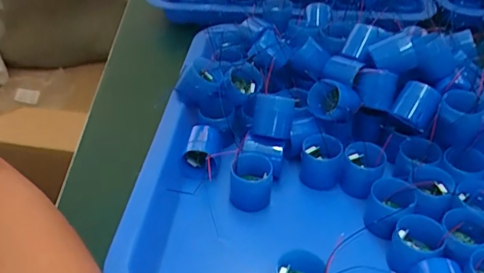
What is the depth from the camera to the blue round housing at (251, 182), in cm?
34.0
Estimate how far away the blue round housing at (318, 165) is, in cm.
35.0
